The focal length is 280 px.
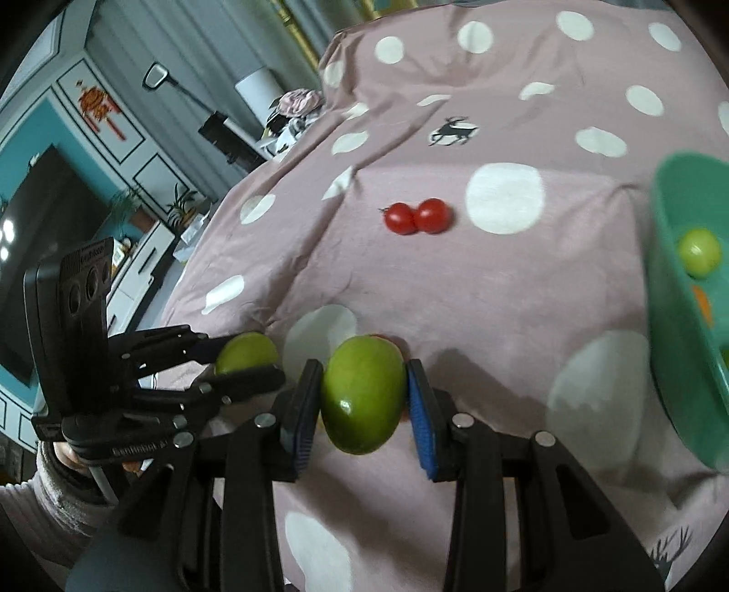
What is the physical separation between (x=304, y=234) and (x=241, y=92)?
111.7 cm

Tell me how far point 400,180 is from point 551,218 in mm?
148

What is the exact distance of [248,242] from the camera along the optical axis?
0.371m

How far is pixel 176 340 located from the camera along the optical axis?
6.43 inches

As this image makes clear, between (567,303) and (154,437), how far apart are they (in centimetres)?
23.0

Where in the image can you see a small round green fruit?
(698, 252)

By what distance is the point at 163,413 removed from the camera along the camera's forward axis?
0.343 feet

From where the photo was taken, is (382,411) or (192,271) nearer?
(382,411)

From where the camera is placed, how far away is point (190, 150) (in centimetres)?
157.4

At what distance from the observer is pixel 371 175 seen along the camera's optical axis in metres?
0.279

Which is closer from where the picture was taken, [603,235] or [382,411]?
[382,411]

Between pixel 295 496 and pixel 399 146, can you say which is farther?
pixel 399 146

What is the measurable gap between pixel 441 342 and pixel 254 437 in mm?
132

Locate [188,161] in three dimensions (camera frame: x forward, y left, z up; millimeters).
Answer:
(1683, 1403, 1076)

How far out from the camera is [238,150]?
1.161 m

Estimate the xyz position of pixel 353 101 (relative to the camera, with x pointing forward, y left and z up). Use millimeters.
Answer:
(523, 30, 446)

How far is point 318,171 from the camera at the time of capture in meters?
0.404

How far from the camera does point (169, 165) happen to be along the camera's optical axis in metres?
1.730
